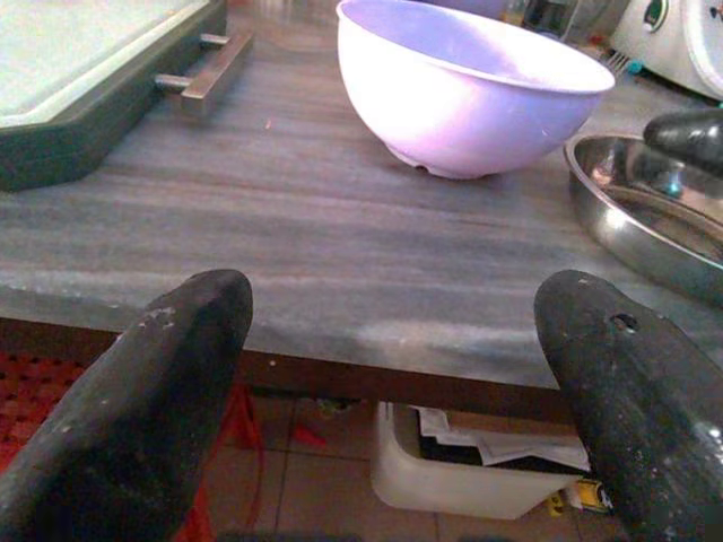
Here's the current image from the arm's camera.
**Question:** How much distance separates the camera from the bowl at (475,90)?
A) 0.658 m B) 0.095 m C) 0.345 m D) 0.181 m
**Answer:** D

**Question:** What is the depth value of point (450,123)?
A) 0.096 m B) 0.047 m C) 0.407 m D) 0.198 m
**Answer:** D

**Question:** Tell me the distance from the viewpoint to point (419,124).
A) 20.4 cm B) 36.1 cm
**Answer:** A

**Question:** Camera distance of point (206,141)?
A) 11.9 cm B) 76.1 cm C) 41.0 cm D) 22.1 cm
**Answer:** D

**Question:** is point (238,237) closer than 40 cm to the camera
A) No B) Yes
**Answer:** B

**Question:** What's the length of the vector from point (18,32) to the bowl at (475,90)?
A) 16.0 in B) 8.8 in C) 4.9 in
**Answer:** B

